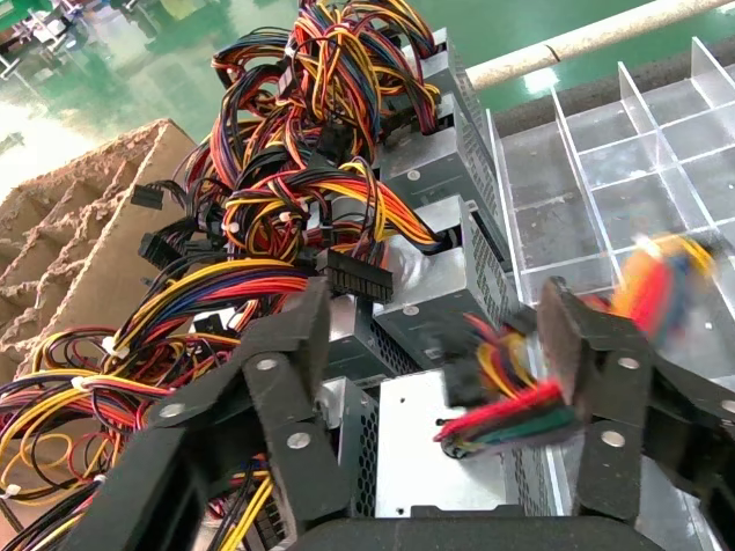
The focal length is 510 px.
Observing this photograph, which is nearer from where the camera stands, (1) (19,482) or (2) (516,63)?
(1) (19,482)

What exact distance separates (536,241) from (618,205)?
84 millimetres

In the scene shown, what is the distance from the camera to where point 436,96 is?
0.419 meters

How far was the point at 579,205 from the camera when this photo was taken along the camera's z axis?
1.635 feet

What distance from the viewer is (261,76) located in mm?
461

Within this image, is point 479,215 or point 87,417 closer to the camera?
point 87,417

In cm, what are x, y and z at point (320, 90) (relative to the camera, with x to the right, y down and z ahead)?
(-3.1, -12.5, 34.5)

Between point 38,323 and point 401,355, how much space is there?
37.6cm

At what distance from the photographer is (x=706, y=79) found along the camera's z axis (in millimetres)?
507

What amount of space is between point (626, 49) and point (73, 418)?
65.6cm

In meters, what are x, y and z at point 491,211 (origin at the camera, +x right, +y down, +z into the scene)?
(0.109, -0.056, 0.435)

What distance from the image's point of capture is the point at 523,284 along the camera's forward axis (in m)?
0.458

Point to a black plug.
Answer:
(468, 377)

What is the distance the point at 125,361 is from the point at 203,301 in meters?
0.049

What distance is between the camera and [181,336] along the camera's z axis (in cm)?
27.7

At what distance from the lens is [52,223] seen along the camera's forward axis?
0.620 metres

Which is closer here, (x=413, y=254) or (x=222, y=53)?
(x=413, y=254)

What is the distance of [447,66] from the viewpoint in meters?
0.469
